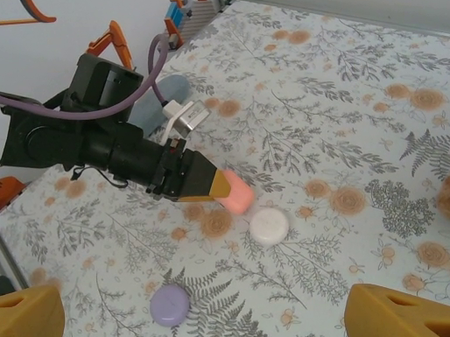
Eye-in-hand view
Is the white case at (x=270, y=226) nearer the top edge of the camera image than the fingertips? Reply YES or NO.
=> YES
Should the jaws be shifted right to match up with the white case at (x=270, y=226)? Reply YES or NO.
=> YES
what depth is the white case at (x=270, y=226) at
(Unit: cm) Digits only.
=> 42.7
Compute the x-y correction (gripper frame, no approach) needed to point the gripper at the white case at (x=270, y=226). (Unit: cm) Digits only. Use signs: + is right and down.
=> 8.3, 17.2
